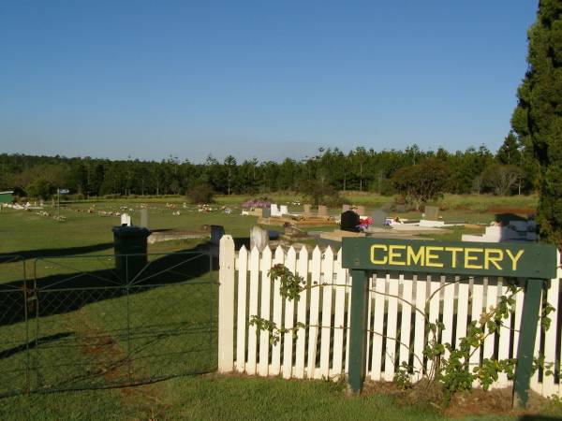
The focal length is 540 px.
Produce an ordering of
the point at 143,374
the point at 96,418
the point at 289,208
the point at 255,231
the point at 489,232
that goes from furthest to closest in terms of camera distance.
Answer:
the point at 289,208
the point at 489,232
the point at 255,231
the point at 143,374
the point at 96,418

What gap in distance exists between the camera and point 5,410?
4.66 m

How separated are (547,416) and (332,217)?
86.3 ft

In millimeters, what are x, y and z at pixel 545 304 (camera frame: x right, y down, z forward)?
(2340, 832, 4793)

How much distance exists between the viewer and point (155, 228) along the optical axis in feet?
88.2

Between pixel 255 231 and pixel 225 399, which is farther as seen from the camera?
pixel 255 231

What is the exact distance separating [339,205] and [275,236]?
24819 mm

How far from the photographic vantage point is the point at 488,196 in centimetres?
4984

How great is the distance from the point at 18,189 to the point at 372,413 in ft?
245

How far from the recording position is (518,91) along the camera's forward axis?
13898mm

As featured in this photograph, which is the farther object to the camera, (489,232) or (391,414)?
(489,232)

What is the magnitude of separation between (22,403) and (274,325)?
94.0 inches

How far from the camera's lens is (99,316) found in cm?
827

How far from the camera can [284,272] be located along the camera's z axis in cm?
529

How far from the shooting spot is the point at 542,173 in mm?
9016

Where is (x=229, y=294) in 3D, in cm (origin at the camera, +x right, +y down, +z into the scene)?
(-52, 85, 550)

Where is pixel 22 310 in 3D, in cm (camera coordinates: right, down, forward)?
(-405, 157, 852)

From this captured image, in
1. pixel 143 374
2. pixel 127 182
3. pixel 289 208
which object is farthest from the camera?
pixel 127 182

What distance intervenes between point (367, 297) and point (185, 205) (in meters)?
45.3

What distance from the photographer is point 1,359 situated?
19.9 feet

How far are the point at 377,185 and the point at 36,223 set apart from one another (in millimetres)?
45318

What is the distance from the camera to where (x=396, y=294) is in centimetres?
509

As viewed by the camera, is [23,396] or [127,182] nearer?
[23,396]
